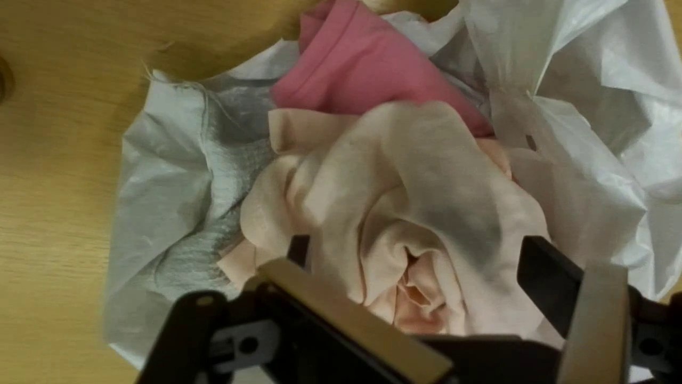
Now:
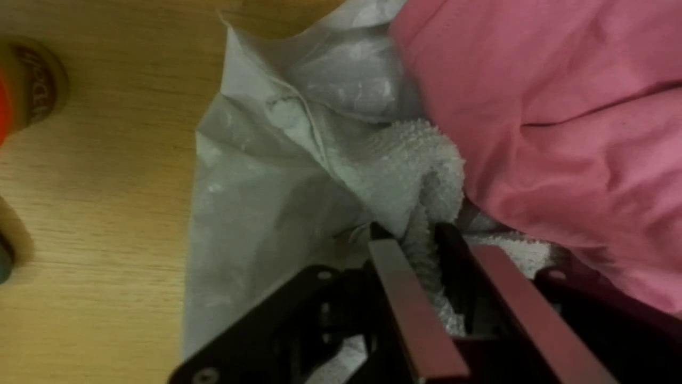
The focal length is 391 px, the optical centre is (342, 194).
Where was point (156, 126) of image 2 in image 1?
[86, 124]
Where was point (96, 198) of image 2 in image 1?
[25, 175]
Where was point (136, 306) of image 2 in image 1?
[52, 266]
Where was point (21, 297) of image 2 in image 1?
out of view
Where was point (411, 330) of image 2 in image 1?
on the gripper
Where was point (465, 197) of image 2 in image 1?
hidden
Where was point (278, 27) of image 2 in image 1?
[193, 65]
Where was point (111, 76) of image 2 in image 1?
[52, 82]
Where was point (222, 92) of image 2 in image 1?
[145, 110]
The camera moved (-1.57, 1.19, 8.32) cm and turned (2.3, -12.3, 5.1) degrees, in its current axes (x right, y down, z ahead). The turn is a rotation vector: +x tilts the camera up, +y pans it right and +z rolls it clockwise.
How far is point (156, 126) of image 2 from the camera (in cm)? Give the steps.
Match in image 1: (86, 124)
Lens distortion: small
Corrected for the turn = (86, 124) rotated by (-2.3, 12.3, -5.1) degrees = (190, 164)
Shift in y = 164 - 126 = 38 px
Pixels from centre = 164 - 194 = -30 px
Depth = (focal length × move down - pixels from centre × move ahead) / shift = (391 × 1.19 - (-30) × 8.32) / 38 = (465.29 - (-249.6)) / 38 = 714.89 / 38 = 18.8 cm
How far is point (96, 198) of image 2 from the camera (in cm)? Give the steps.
Match in image 1: (25, 175)
Lens distortion: small
Corrected for the turn = (25, 175) rotated by (-2.3, 12.3, -5.1) degrees = (145, 213)
Shift in x = 145 - 96 = 49 px
Pixels from centre = 145 - 342 = -197 px
Depth = (focal length × move right - pixels from centre × move ahead) / shift = (391 × (-1.57) - (-197) × 8.32) / 49 = (-613.87 - (-1639.04)) / 49 = 1025.17 / 49 = 20.9 cm
